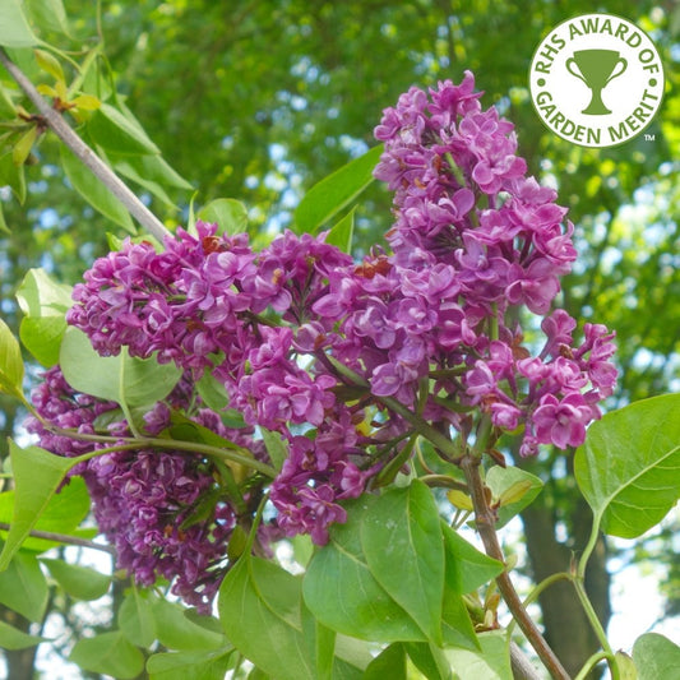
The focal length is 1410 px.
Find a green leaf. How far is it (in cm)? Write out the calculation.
Pixel: (410, 550)
Edge pixels: (393, 489), (435, 643)
Size in the image = √((435 - 393)² + (643 - 489)²) = 160 px
Actual size ≈ 6.3 cm
Distance from the camera = focal length × actual size / size in the image = 1410 × 6.3 / 160 = 55.5 cm
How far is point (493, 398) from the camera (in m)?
0.545
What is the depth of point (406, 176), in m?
0.598
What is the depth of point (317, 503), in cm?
57.1
